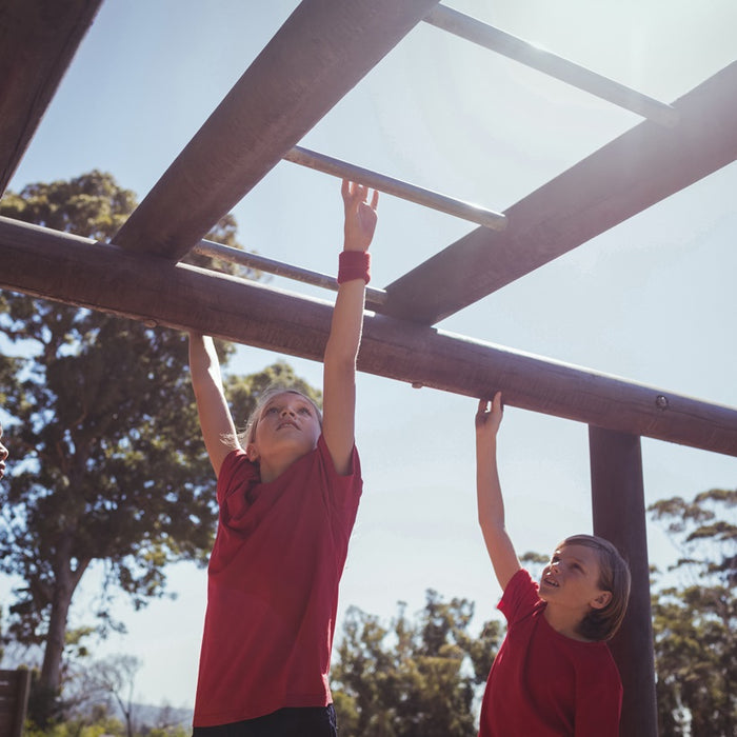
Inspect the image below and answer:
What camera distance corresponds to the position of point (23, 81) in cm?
141

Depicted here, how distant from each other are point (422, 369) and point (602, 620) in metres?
0.91

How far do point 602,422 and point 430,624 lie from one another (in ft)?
60.4

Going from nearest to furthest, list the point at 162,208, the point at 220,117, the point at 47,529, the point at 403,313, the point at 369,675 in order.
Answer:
the point at 220,117
the point at 162,208
the point at 403,313
the point at 47,529
the point at 369,675

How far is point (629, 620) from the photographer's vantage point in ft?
8.73

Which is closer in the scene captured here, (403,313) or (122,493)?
(403,313)

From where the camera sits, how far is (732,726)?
15836 mm

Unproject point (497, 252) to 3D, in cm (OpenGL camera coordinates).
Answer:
(35, 31, -225)

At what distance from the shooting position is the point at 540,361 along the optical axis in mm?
2645

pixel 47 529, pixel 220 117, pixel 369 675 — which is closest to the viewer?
pixel 220 117

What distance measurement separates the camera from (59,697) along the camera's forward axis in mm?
13078

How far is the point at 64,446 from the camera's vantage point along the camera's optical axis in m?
14.3

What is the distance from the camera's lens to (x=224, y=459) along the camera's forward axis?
2.17 meters

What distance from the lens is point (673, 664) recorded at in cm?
1678

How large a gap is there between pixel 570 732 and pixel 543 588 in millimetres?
388

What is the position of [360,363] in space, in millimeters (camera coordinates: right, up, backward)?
(-23, 14, -2473)

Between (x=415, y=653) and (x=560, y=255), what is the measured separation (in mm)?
18714

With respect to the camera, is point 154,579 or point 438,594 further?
point 438,594

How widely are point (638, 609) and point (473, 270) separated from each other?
1.25 meters

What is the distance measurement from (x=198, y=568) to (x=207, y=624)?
44.7ft

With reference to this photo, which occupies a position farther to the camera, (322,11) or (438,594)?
(438,594)

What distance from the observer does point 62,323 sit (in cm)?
1427

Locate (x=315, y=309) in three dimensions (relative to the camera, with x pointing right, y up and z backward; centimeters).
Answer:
(-15, 17, -238)
